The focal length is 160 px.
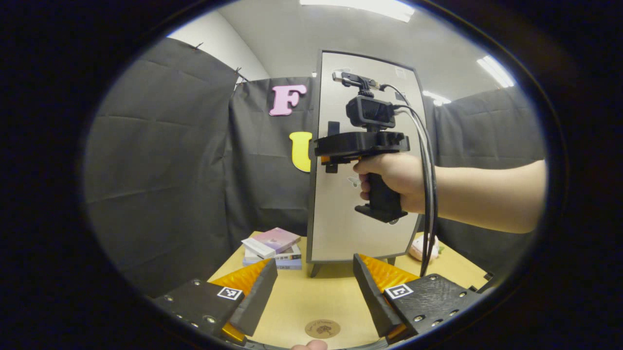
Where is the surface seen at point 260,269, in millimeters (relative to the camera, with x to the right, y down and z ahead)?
(-46, 96, 114)

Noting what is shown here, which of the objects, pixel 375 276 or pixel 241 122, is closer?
pixel 375 276

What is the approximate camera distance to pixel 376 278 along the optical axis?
91mm

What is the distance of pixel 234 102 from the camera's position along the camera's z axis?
1017 millimetres

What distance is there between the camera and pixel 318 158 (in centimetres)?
42.4

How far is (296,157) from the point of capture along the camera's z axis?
3.345 ft

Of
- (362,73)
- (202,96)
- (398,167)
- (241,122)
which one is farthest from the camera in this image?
(241,122)

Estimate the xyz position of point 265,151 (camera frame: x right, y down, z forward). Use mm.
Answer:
(-314, -201, 1026)

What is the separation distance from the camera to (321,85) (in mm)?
404

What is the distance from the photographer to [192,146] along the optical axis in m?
0.744

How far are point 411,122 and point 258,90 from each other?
1194 mm

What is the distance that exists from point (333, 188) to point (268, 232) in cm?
52.0

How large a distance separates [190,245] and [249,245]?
52.0 centimetres

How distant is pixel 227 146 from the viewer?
1.000 m

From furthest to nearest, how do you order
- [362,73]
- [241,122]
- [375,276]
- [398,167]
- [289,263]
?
[241,122] > [289,263] > [362,73] > [398,167] > [375,276]

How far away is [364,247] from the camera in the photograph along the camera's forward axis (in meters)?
0.457

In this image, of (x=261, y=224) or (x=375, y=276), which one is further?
(x=261, y=224)

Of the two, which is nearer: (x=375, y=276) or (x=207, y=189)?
(x=375, y=276)

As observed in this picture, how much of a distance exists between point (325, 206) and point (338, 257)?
22.4cm

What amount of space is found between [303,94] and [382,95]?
883 millimetres

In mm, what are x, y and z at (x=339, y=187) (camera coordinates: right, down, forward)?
(81, 33, 431)

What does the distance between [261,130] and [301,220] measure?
78.2cm

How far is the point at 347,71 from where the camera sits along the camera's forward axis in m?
0.395
